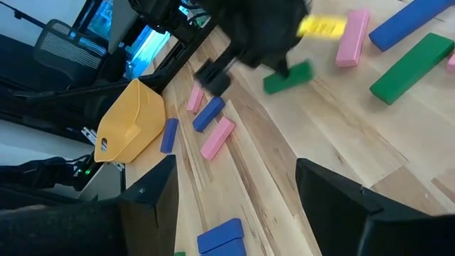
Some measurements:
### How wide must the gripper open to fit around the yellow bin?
The yellow bin: about 213 mm.

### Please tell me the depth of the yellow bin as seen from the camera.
Close to 508 mm.

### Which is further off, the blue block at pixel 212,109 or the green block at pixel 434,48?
It's the blue block.

